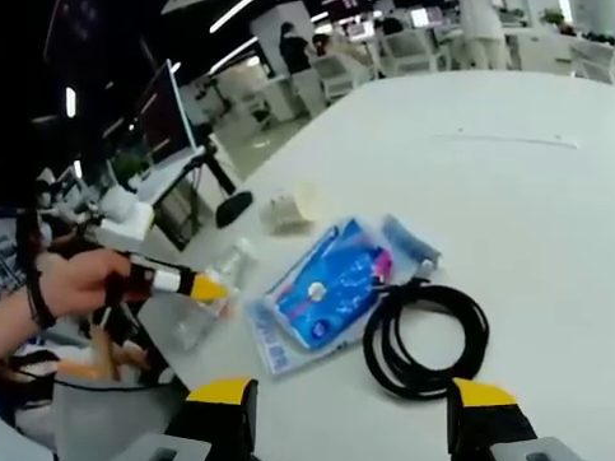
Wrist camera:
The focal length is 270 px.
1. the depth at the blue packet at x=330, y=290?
10.9 in
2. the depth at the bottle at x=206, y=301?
12.8 in
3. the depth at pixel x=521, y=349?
6.1 in
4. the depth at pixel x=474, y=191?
12.3 in
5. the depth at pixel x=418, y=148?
17.8 in
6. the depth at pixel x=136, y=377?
22.9 in
